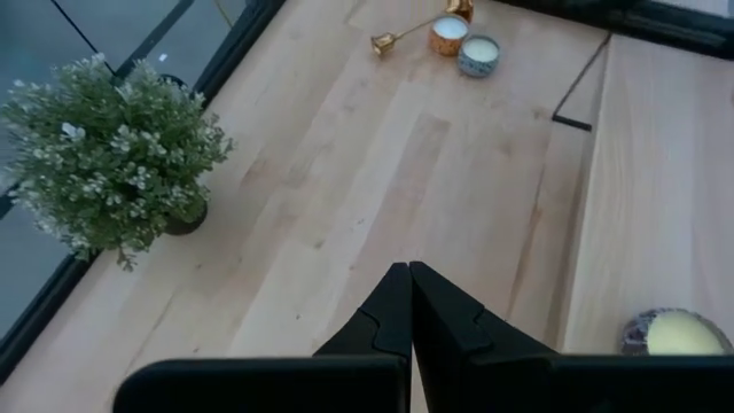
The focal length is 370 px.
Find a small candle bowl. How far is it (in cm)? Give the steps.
Location: (477, 59)
Edges: (469, 74), (488, 36)
Size in pixels = sqrt((488 - 469)^2 + (74 - 36)^2) = 42 px
Physical size ≈ 6.9 cm
Depth = focal length * physical size / size in pixels = 370 * 6.9 / 42 = 60.8 cm
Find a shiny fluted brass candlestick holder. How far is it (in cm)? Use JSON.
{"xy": [391, 38], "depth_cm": 58.4}
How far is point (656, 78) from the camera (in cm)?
38.7
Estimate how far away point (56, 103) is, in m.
0.296
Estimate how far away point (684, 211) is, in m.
0.326
